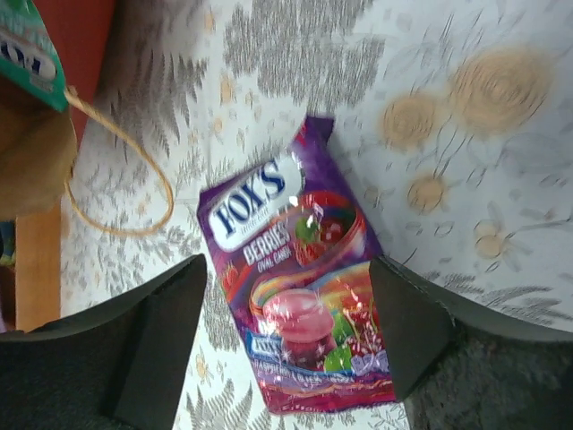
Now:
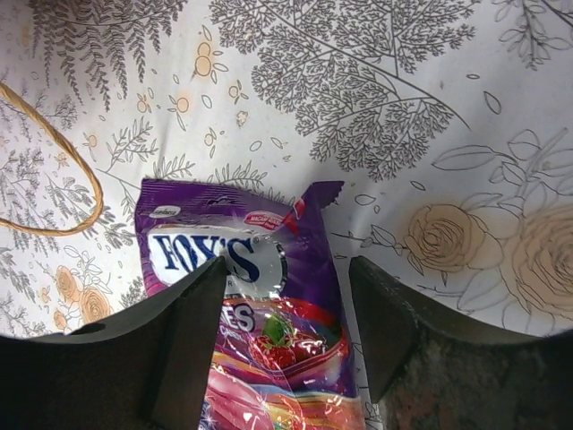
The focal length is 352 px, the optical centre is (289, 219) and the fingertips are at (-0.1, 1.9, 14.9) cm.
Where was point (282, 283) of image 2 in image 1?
[302, 184]
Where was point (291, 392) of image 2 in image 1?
[333, 274]
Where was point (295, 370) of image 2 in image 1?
[330, 256]
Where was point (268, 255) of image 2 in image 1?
[288, 167]
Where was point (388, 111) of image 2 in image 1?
[346, 57]
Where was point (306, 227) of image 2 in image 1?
[310, 139]
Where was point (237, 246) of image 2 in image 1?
[267, 171]
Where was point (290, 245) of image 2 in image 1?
[301, 152]
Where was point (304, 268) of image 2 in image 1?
[315, 167]
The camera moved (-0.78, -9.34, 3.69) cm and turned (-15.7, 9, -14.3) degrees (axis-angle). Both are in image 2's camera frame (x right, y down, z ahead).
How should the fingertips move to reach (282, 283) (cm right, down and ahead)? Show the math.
Match in image 1: (302, 184)
Lens distortion: small
Corrected for the turn = (302, 184) rotated by (15.7, -9, 14.3) degrees = (267, 79)
Shift in y = 79 - 283 = -204 px
Pixels from centre = 79 - 219 = -140 px
Depth = (focal length * move down - pixels from centre * move ahead) / shift = (352 * (-9.34) - (-140) * 3.69) / (-204) = (-3287.68 - (-516.6)) / (-204) = -2771.08 / (-204) = 13.6 cm
Right of the camera = (x - centre x) * depth / focal length = (282 - 289) * 13.6 / 352 = -0.3 cm
Down from the camera = (y - centre y) * depth / focal length = (283 - 219) * 13.6 / 352 = 2.5 cm
From the fingertips = (right, down, depth) - fingertips = (-0.3, 2.5, 13.6) - (-0.1, 1.9, 14.9) = (-0.2, 0.6, -1.3) cm
Would the fingertips close on that exact spot? yes
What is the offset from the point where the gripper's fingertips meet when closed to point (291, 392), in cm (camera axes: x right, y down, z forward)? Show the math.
Match in image 1: (333, 274)
Lens distortion: small
Corrected for the turn = (333, 274) rotated by (15.7, -9, 14.3) degrees = (275, 180)
Shift in y = 180 - 392 = -212 px
Pixels from centre = 180 - 219 = -39 px
Depth = (focal length * move down - pixels from centre * move ahead) / shift = (352 * (-9.34) - (-39) * 3.69) / (-212) = (-3287.68 - (-143.91)) / (-212) = -3143.77 / (-212) = 14.8 cm
Right of the camera = (x - centre x) * depth / focal length = (291 - 289) * 14.8 / 352 = 0.1 cm
Down from the camera = (y - centre y) * depth / focal length = (392 - 219) * 14.8 / 352 = 7.3 cm
From the fingertips = (right, down, depth) - fingertips = (0.1, 7.3, 14.8) - (-0.1, 1.9, 14.9) = (0.2, 5.4, -0.1) cm
Would the fingertips close on that exact spot? no
